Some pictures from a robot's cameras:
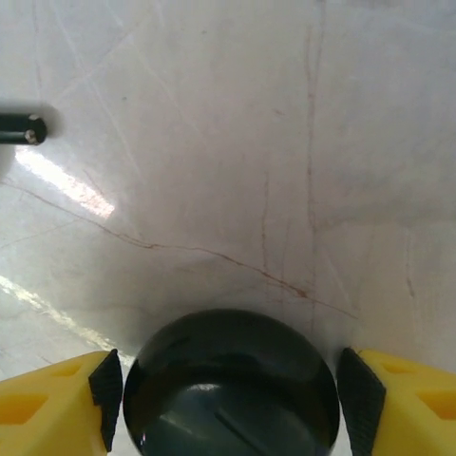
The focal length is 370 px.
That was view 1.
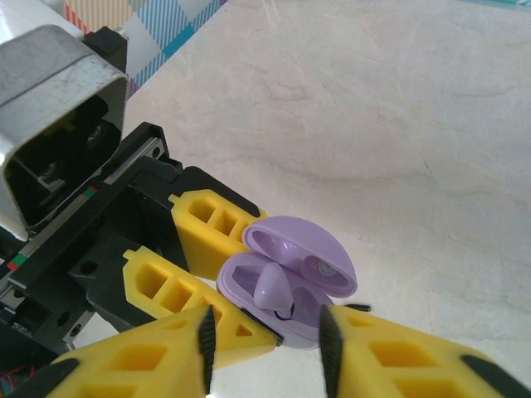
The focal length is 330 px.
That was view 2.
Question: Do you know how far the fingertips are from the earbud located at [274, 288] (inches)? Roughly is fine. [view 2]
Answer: Looks like 1 inch.

